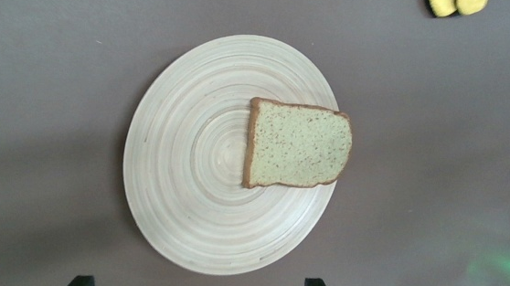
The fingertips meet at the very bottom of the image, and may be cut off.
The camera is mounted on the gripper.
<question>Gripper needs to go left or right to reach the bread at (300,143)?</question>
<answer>For the bread at (300,143), it's right.</answer>
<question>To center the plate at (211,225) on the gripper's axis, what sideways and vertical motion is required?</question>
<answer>It's 0.5 cm left and 5.8 cm down in the gripper's frame.</answer>
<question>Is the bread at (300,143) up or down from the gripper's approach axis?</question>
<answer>Shift up.</answer>
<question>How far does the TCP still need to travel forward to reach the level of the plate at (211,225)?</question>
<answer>Approximately 28.5 cm.</answer>
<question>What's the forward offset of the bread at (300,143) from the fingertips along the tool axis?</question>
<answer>29.8 cm forward.</answer>
